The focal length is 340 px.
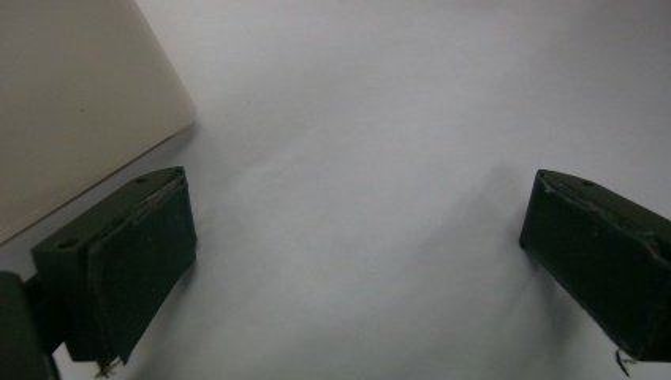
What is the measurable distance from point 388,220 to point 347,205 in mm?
13

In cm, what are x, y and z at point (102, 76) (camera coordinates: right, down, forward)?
(-5.4, -2.6, 7.9)

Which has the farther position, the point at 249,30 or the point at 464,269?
the point at 249,30

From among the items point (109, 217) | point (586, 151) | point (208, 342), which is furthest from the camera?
point (586, 151)

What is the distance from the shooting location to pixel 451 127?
0.11 meters

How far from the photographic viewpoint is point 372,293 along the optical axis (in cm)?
9.0

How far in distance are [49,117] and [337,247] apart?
0.07 metres

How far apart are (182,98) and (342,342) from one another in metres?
0.08

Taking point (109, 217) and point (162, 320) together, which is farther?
point (162, 320)

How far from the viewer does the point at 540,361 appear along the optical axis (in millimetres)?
85

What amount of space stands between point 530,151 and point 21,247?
14.7cm

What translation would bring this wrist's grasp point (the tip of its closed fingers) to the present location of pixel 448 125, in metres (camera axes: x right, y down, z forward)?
(0.027, -0.023, 0.000)

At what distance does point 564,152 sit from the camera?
0.360 feet

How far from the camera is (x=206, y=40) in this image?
12.2cm

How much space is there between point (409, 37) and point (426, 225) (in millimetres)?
72

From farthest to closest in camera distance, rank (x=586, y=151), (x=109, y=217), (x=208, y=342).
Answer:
(x=586, y=151)
(x=208, y=342)
(x=109, y=217)

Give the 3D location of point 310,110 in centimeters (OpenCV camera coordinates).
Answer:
(-0.8, -2.6, 11.2)

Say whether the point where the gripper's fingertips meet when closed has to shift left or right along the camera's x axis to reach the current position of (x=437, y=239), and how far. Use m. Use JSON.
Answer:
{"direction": "right", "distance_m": 0.019}

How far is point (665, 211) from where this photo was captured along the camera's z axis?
10.2 centimetres

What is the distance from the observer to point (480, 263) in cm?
9.4

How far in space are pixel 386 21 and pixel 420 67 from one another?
0.079 ft

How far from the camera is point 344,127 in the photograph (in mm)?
110

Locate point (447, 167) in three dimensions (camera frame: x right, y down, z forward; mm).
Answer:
(34, -7, 106)

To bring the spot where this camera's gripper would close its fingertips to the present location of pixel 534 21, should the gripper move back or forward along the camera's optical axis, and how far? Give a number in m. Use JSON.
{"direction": "forward", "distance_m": 0.021}

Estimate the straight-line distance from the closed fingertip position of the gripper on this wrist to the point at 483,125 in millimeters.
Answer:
45

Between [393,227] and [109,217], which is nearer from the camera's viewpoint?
[109,217]

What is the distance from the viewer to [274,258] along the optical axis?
0.306 feet
